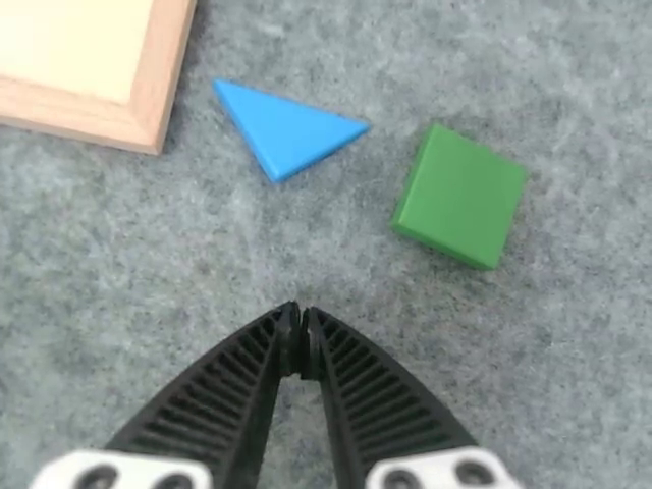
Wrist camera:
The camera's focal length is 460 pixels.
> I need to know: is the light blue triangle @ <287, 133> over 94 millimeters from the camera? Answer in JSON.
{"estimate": true}
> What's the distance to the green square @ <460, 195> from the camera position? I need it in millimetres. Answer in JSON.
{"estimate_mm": 144}
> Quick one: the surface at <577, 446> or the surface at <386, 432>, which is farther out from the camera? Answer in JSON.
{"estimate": "surface at <577, 446>"}
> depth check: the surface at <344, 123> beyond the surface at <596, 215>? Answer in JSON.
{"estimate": false}
